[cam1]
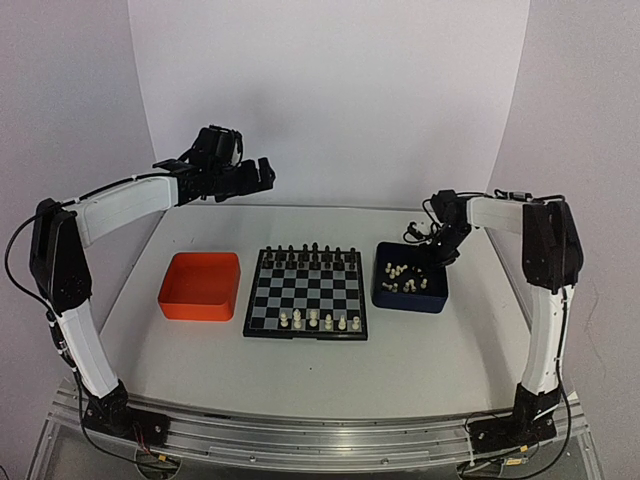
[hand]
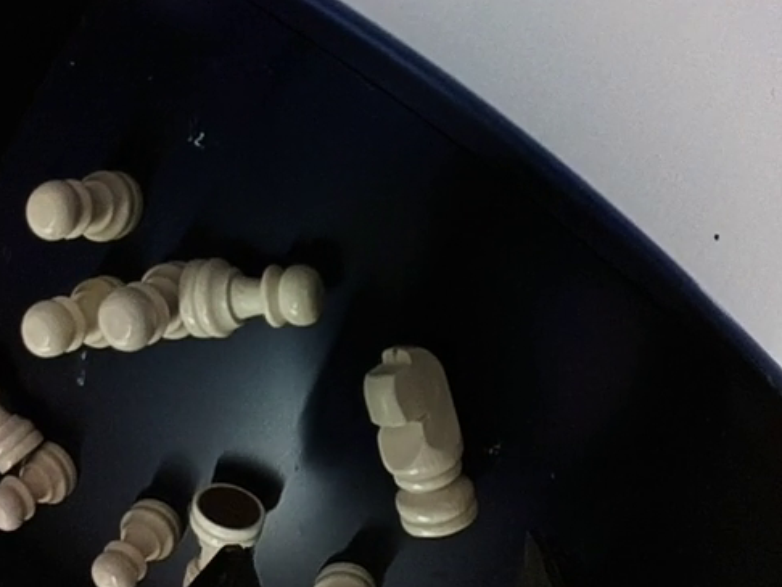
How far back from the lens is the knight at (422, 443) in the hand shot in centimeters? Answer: 10.1
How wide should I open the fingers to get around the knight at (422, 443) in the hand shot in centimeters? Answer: 1.7
